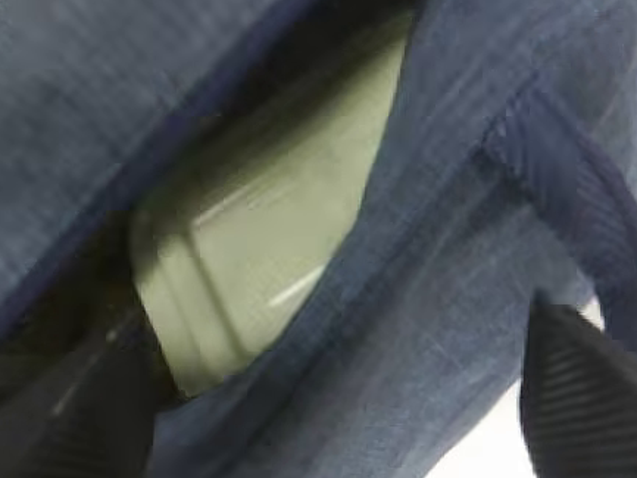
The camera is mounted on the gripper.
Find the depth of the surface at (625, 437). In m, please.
0.086
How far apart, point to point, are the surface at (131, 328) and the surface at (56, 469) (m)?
0.028
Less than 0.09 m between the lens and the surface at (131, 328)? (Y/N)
N
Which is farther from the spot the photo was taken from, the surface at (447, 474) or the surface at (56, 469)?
surface at (447, 474)
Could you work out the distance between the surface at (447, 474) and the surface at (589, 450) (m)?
0.212
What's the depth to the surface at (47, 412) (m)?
0.087
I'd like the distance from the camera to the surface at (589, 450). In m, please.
0.097
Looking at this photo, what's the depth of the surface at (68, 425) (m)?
0.088
